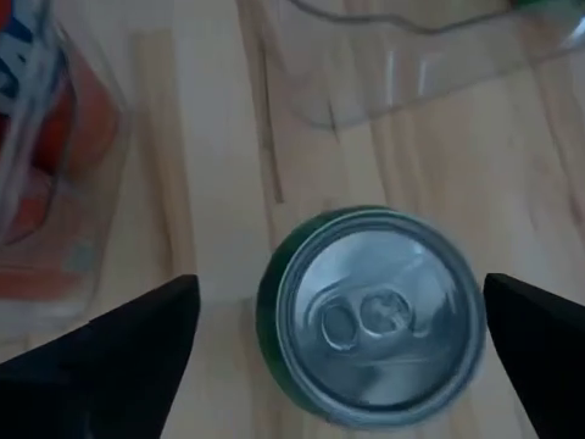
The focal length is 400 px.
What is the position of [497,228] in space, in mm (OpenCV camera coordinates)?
(123, 5, 235)

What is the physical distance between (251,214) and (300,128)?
6.2 centimetres

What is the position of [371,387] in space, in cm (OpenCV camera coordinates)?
(2.0, 4.3, 10.2)

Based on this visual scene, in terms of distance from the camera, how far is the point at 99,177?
23.9 cm

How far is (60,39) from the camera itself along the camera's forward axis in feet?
0.573

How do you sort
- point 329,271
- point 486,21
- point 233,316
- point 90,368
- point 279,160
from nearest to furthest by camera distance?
point 90,368, point 329,271, point 233,316, point 279,160, point 486,21

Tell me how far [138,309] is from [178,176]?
168 mm

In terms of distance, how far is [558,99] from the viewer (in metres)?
0.255

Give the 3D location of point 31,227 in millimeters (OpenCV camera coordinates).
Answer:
(-106, 3, 160)

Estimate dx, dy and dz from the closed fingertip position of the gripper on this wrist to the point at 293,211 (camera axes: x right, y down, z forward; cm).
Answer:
(-1.1, -2.4, 12.7)

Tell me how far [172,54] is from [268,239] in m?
0.138

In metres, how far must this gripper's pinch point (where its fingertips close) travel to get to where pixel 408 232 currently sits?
0.027

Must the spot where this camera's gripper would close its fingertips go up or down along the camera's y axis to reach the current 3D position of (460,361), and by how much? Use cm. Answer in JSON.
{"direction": "down", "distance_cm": 1.8}

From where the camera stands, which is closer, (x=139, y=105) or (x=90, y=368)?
(x=90, y=368)

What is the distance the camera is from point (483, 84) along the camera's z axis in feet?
0.843

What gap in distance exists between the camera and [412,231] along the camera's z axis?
11.1cm

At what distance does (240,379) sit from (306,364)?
0.416ft

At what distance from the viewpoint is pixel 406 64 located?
0.259 metres

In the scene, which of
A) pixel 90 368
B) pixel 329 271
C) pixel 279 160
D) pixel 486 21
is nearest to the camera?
pixel 90 368

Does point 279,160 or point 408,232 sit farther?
point 279,160

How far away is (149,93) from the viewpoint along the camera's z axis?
0.253 m

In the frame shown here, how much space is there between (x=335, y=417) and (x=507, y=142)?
0.218 m

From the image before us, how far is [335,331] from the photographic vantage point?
4.13 inches

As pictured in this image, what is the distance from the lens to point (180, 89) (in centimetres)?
25.3

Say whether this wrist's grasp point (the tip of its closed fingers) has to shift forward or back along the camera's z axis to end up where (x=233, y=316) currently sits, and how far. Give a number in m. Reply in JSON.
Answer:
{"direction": "forward", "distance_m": 0.113}

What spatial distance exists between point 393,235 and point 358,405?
0.149 ft

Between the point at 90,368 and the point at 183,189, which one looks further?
the point at 183,189
